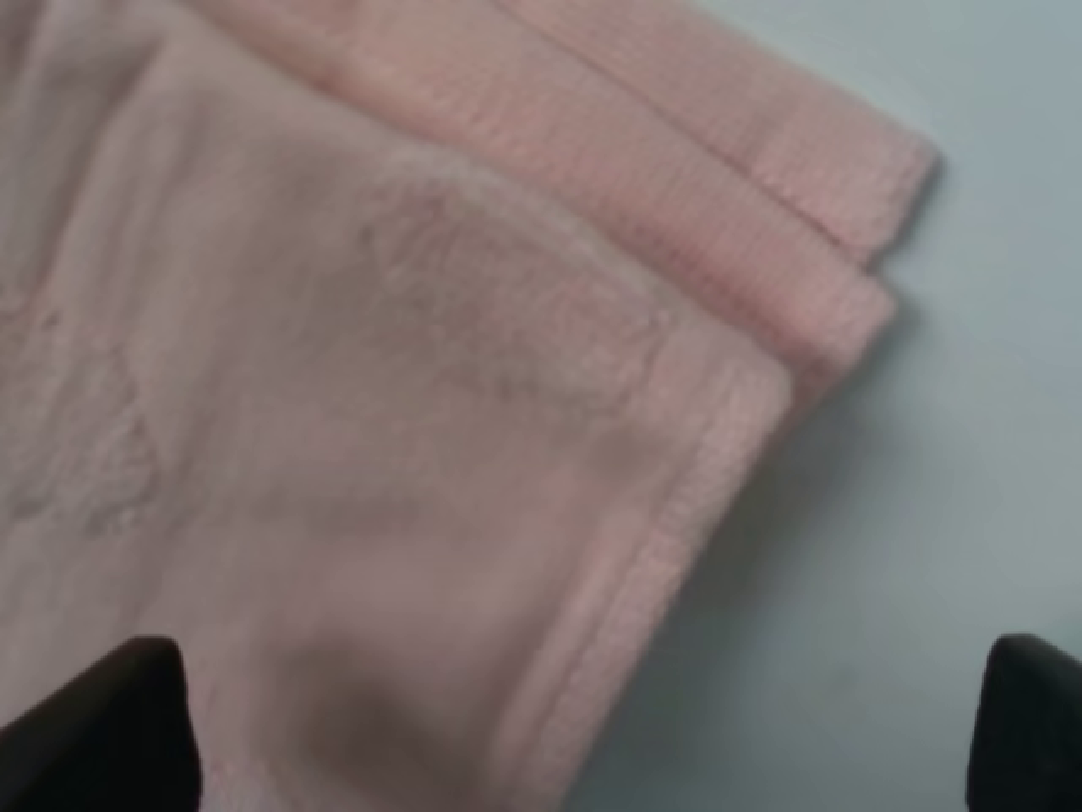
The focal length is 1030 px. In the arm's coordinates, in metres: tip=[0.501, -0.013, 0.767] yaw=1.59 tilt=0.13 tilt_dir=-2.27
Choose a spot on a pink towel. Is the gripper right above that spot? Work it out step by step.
Pink towel: at (355, 427)
Spot straight below the gripper: (569, 621)
Error right in the image ≈ -0.028 m
Error up in the image ≈ 0.024 m
Image right, in the arm's axes = (cos(yaw), sin(yaw)) = (cos(1.59), sin(1.59)) = (-0.019, 1.000)
Image up, in the arm's axes = (-sin(yaw), cos(yaw)) = (-1.000, -0.019)
Move = error right × image right + error up × image up = -0.028 × (-0.019, 1.000) + 0.024 × (-1.000, -0.019) = (-0.023, -0.028) m
New position = tip + move = (0.501, -0.013) + (-0.023, -0.028) = (0.478, -0.041) m
Distance to move = √((-0.023)² + (-0.028)²) = 0.036 m
Lined up (within 0.02 m)? 0.036 ≥ 0.02, so no
